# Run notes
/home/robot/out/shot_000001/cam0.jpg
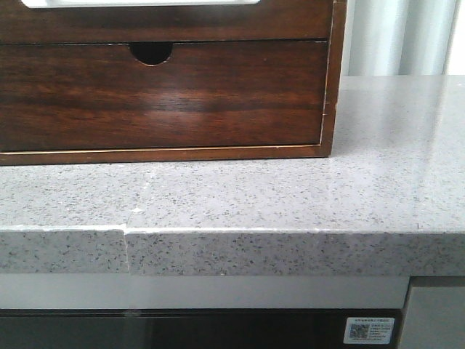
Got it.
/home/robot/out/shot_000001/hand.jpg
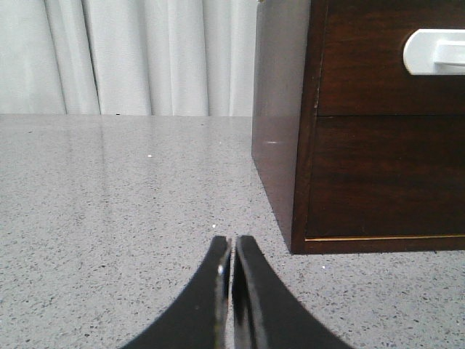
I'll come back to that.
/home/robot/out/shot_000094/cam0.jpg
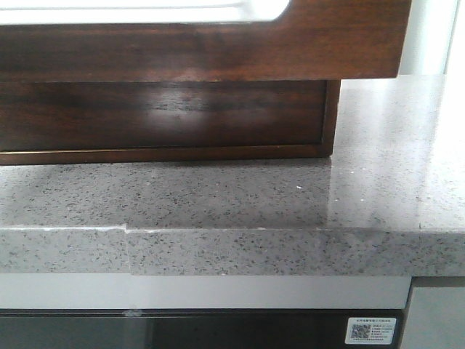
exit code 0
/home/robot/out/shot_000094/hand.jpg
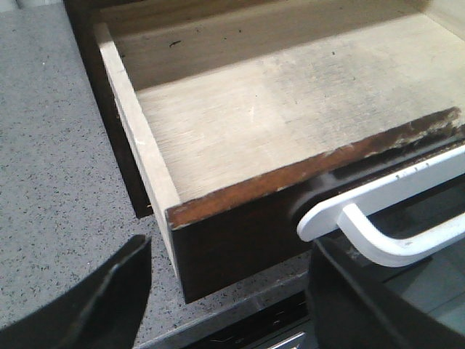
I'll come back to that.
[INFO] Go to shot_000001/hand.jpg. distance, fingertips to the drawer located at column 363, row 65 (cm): 18.8
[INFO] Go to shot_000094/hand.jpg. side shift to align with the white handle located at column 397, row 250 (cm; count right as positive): +6.8
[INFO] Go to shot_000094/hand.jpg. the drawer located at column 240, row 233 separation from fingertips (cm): 3.1
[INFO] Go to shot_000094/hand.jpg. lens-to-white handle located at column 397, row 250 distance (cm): 14.8
